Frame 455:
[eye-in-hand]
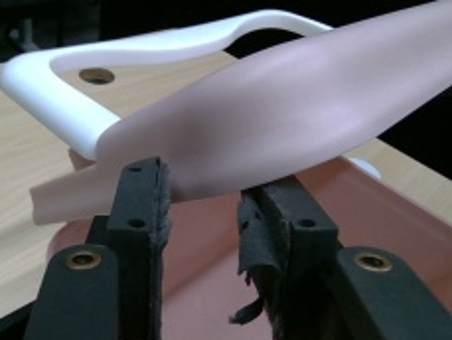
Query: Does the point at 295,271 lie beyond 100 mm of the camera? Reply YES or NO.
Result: NO.
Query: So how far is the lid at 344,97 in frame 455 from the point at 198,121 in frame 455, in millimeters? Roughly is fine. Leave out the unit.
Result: 33
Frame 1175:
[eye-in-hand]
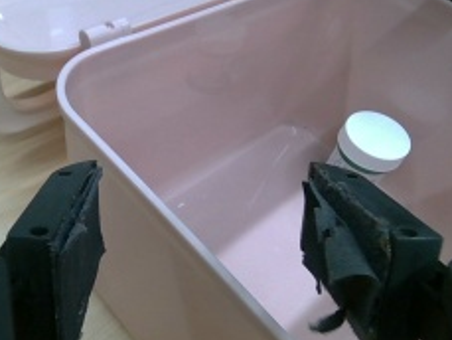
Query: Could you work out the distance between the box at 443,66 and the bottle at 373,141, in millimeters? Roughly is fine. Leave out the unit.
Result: 56
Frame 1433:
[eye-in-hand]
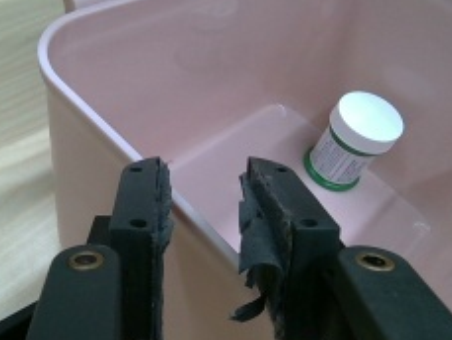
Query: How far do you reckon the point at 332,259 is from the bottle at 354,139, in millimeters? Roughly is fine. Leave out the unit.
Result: 189
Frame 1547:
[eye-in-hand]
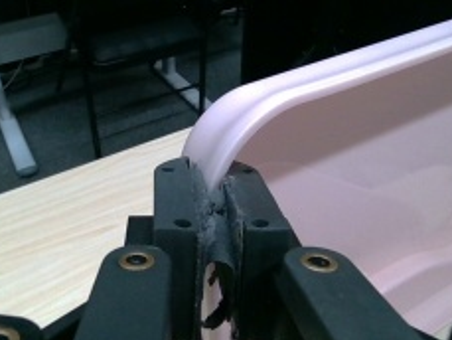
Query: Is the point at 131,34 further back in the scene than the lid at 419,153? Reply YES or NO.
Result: YES.
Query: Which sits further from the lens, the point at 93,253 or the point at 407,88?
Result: point at 93,253
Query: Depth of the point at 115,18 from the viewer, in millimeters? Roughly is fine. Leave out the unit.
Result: 1262
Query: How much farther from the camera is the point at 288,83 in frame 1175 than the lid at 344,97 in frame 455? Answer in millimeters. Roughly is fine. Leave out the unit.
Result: 209
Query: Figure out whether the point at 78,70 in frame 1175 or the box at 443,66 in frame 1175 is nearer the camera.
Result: point at 78,70 in frame 1175
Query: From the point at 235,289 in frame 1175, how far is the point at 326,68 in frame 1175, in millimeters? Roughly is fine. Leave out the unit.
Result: 241
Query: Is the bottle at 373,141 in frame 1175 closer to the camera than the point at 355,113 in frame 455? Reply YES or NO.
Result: NO.
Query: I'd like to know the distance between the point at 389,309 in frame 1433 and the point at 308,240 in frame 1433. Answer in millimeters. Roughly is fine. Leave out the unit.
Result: 18
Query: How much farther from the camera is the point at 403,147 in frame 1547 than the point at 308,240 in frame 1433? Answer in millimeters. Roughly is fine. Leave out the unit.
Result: 119
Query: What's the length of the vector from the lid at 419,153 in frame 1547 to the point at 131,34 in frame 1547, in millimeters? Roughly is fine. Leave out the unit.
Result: 1246
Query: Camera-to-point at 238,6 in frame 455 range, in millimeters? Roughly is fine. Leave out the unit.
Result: 1366
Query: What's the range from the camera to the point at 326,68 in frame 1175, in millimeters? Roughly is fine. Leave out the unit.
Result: 306
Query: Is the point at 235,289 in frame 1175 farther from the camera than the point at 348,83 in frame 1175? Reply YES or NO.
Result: NO.
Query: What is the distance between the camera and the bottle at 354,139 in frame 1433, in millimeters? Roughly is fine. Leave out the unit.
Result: 256
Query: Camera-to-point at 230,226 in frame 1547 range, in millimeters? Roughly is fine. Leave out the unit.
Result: 89
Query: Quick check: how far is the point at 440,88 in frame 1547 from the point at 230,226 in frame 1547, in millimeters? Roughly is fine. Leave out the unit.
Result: 143
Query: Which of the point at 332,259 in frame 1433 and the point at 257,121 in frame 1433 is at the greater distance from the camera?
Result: point at 257,121 in frame 1433
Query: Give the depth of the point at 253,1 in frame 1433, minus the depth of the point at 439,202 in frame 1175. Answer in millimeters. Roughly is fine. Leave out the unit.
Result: -73
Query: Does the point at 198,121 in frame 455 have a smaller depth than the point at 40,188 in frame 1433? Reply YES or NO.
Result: YES.
